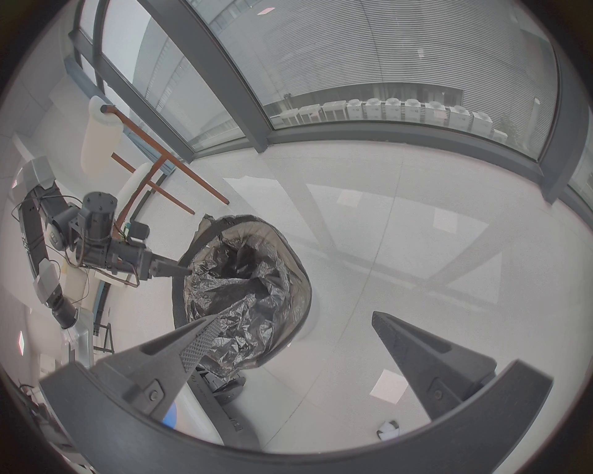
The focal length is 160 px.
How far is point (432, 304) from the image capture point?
0.926 feet

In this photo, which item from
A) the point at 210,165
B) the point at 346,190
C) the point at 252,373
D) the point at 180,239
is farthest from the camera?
the point at 210,165

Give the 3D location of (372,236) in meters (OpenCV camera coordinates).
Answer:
(0.214, -0.001, 0.422)

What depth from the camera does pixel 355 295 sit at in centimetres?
37.4

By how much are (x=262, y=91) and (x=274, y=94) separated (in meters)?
0.074

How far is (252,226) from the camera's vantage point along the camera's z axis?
0.869 feet

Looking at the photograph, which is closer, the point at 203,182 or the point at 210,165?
the point at 203,182

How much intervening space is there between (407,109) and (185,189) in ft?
5.467

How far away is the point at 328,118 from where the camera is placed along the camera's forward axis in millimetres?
668

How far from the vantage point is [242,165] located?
94.0 cm

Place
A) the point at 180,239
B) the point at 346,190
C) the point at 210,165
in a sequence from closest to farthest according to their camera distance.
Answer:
the point at 346,190, the point at 180,239, the point at 210,165

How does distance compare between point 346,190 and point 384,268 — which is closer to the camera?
point 384,268

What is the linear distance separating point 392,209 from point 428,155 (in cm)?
30.6

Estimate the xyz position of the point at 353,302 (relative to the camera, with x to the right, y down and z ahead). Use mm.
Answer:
(142, 162, 368)

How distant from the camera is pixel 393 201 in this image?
43.7cm

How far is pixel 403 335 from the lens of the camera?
0.189 feet

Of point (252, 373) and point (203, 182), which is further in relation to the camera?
point (203, 182)

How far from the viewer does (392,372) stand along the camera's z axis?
9.83 inches

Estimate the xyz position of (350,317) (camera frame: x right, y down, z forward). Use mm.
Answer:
(132, 195, 355)

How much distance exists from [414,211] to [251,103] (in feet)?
3.116

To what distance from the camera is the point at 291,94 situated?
2.060 feet

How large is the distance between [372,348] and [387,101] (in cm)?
83.2

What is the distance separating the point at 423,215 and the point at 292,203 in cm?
44.4
